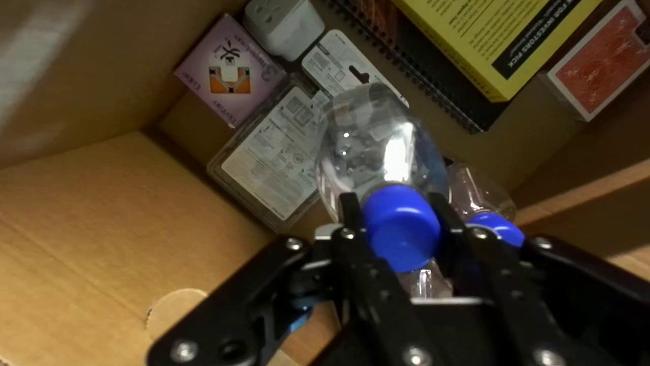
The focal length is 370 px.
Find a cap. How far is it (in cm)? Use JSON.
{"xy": [402, 225], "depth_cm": 14.0}
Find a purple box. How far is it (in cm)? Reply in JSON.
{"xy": [229, 71], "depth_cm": 28.9}
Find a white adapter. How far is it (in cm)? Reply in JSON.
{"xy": [283, 22], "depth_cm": 28.6}
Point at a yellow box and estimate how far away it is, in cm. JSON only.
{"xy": [497, 36], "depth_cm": 31.0}
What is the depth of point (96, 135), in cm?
25.7
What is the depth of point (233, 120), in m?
0.302
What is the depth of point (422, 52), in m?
0.336
